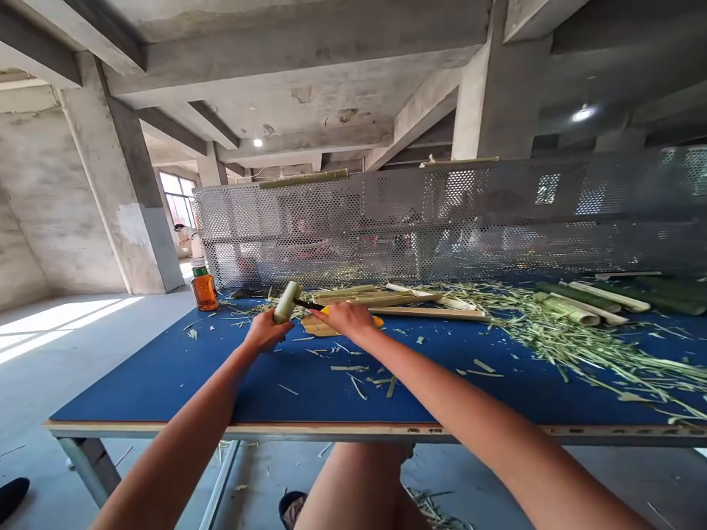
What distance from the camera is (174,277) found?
3414 mm

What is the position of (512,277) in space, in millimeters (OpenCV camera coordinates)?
(573, 62, 1064)

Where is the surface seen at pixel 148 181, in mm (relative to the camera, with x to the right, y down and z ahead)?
(-2701, -1497, 2554)

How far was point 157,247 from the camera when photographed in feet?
9.723

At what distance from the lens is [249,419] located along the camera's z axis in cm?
29.1

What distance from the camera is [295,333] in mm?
513

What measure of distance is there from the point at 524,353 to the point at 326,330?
35.4cm

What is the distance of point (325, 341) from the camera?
49.2cm

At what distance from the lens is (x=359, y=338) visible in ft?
1.336

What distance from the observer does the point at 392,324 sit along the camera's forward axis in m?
0.597

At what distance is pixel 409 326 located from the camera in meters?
0.591

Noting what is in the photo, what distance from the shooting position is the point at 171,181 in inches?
247.44

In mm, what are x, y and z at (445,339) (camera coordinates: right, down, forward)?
(178, 202, 545)

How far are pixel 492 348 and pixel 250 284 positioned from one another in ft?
2.446
